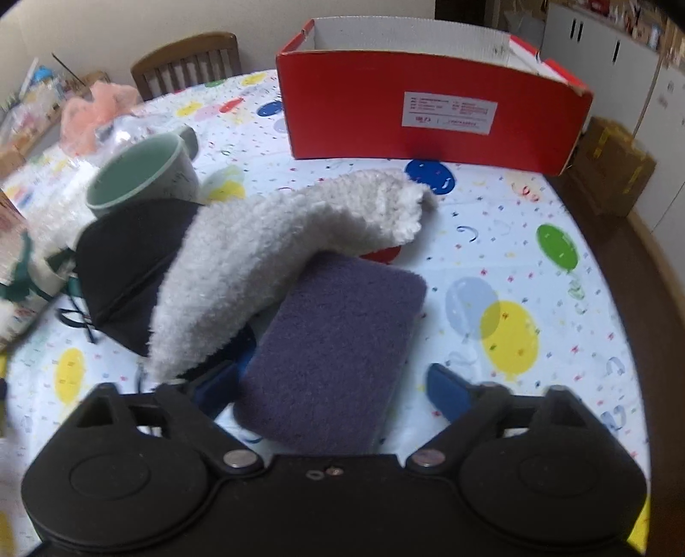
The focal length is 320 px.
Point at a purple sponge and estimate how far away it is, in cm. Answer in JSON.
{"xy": [322, 375], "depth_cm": 13.5}
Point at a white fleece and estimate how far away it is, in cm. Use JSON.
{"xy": [243, 252], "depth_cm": 14.6}
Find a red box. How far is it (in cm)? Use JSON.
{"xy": [379, 88], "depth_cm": 21.3}
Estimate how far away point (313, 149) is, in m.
0.28
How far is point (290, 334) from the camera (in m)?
0.14
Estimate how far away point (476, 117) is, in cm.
22.3
